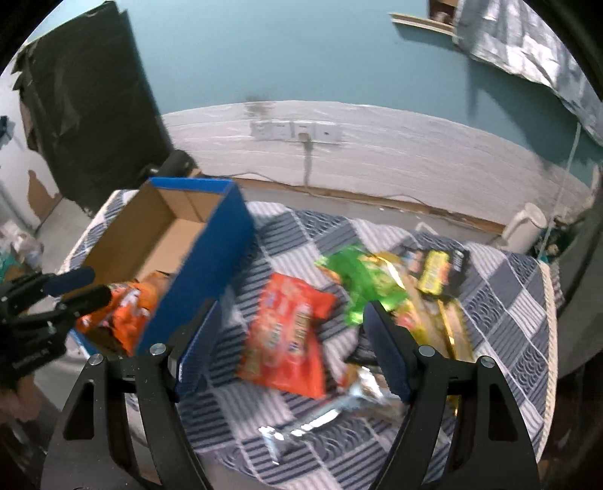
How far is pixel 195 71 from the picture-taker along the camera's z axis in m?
0.67

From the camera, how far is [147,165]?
0.92 meters

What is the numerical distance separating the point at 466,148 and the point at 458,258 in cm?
59.2

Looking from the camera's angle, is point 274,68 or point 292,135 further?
point 292,135

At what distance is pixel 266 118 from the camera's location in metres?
0.78

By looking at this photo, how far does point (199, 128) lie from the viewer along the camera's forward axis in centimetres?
90.2

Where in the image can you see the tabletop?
[501, 313]

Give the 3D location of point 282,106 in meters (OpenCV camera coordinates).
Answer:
(-0.035, -0.487, 0.724)

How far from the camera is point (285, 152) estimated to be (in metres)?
0.88

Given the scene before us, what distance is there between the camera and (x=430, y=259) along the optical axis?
28.5 cm

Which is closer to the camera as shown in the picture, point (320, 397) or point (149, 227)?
point (320, 397)

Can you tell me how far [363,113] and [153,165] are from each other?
3.147ft

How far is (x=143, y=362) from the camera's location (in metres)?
0.06

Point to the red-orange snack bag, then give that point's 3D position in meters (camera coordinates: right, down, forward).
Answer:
[286,336], at (-0.006, 0.108, 0.260)

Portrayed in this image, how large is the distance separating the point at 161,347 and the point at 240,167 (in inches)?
41.27

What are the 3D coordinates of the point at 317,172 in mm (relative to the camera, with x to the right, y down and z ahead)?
(105, -290, 908)

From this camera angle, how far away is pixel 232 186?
11.98 inches

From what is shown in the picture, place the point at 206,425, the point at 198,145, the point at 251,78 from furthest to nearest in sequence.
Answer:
the point at 198,145 → the point at 251,78 → the point at 206,425

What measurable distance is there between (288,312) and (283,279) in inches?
1.89
